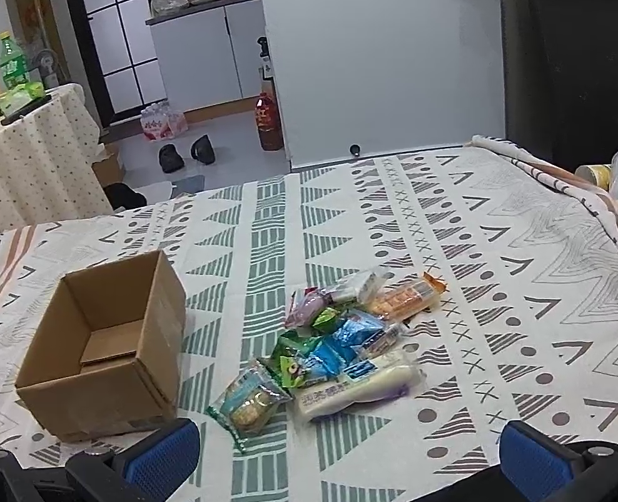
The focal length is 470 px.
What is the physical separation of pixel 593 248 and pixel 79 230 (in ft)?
3.096

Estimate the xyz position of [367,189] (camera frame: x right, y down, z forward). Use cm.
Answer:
(9.9, -10.6, 79.6)

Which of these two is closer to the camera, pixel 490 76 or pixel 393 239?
pixel 393 239

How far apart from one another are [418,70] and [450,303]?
1.419 m

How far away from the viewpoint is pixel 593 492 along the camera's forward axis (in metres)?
0.063

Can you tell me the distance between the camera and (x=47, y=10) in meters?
2.779

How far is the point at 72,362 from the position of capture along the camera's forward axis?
1.737ft

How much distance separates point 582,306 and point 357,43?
4.778 ft

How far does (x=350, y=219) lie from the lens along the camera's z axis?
73.3 centimetres

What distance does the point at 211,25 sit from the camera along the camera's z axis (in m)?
2.634

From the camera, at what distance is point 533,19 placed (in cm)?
76.3

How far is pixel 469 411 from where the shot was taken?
395mm

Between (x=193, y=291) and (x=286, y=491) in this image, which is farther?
(x=193, y=291)

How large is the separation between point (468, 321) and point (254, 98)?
8.792ft

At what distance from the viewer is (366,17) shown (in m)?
1.587

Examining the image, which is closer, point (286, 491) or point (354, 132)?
point (286, 491)

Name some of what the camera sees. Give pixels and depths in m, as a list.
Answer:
- green seal [250,401]: 0.427 m
- long white packet [357,391]: 0.420 m
- orange packet [404,295]: 0.528 m

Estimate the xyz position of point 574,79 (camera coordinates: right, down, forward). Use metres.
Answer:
(0.493, -0.346, 0.748)
